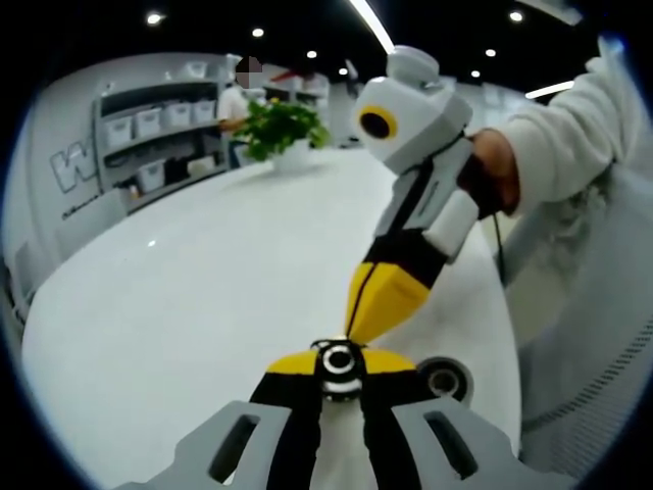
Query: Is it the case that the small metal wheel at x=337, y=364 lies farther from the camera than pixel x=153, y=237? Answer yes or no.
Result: no
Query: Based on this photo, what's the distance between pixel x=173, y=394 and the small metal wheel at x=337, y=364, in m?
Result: Close to 0.129 m.
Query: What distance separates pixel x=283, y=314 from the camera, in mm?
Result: 179 mm or so.
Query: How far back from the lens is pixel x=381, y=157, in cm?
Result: I'd estimate 15.1 cm.
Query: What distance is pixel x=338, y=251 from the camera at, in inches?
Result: Maybe 10.5 in.
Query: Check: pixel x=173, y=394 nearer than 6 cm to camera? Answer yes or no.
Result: no
